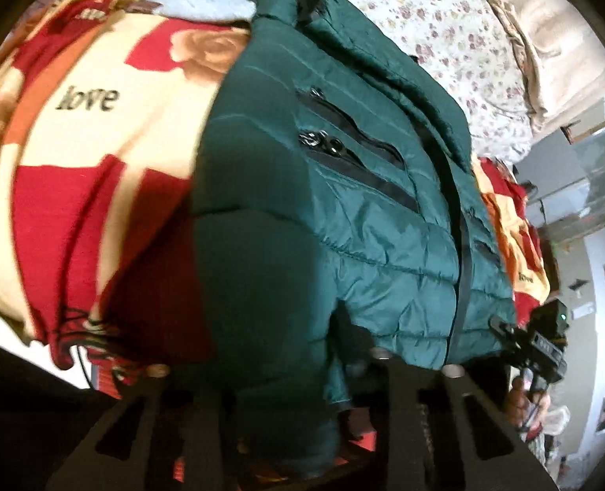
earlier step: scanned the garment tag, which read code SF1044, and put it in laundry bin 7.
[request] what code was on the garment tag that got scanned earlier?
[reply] the garment tag's code was SF1044.
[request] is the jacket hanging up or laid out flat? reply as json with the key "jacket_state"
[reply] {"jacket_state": "laid out flat"}
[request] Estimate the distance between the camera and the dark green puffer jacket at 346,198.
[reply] about 4.6 in
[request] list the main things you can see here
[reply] green puffer jacket, patterned blanket, floral fabric, black gripper, hand holding a black device
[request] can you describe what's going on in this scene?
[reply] a dark green quilted jacket is spread out on top of a red, cream and orange blanket, with some floral fabric behind it. black gripper jaws are at the bottom of the view, and another black device is being held by a hand on the right.
